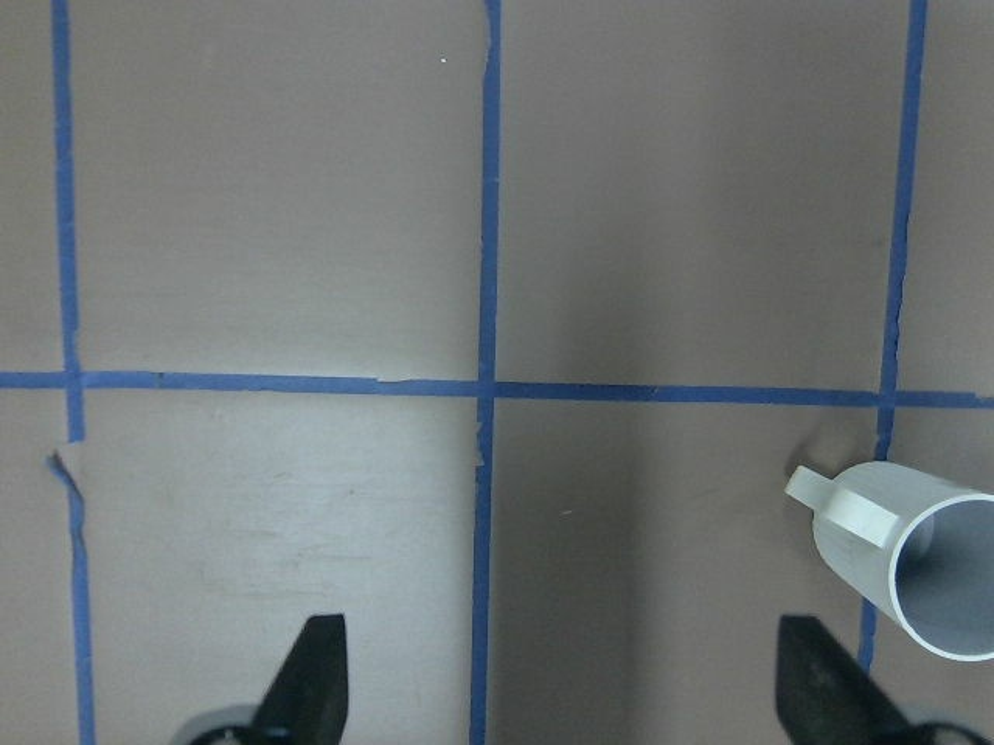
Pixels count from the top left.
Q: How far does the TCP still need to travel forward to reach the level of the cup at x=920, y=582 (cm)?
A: approximately 25.3 centimetres
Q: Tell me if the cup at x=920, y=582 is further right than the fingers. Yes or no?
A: yes
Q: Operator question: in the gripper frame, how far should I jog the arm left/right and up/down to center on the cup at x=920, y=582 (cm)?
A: right: 23.1 centimetres, down: 9.3 centimetres
